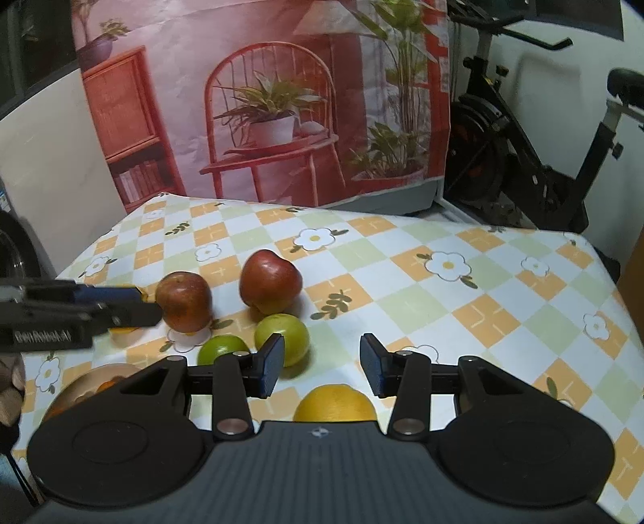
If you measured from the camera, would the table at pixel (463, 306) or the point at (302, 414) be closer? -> the point at (302, 414)
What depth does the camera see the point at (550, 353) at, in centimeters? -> 21.7 cm
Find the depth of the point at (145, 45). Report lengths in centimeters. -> 55.2 cm
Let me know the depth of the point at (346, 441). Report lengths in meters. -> 0.051 m
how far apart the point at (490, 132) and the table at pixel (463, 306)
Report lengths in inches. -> 39.5 in
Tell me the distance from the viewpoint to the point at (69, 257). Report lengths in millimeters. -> 1042 mm
